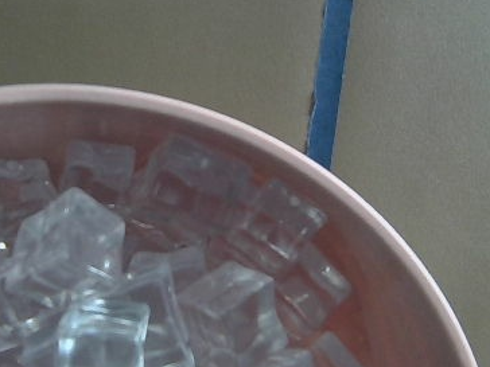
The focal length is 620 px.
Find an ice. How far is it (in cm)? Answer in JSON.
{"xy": [101, 331], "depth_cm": 16.0}
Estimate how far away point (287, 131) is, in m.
0.231
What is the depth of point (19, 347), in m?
0.181
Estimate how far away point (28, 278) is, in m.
0.165
